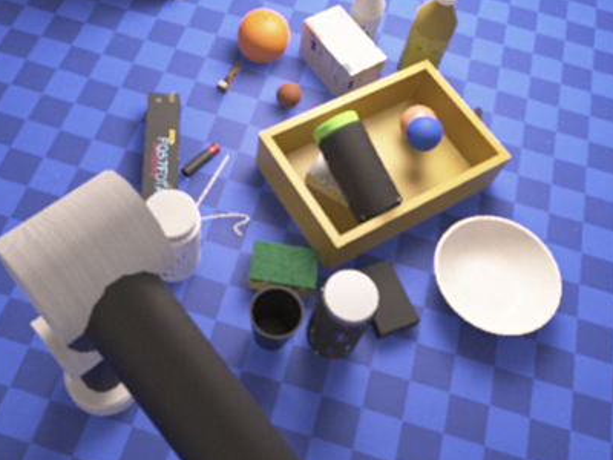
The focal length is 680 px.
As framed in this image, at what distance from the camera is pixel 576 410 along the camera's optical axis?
89.3cm

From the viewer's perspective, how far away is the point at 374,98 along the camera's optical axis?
102.1 cm

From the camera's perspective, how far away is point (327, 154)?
0.910 metres

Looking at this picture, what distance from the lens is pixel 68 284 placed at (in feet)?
1.141

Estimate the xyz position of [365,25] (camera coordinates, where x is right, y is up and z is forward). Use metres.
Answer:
(0.093, 0.325, 1.069)

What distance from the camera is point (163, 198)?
805 mm

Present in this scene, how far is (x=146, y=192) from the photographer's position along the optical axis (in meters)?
0.910

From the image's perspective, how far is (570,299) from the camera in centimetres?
96.6

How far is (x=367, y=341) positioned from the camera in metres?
0.896

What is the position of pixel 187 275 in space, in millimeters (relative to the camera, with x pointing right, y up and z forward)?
(-157, -59, 889)

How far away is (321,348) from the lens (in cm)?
84.9
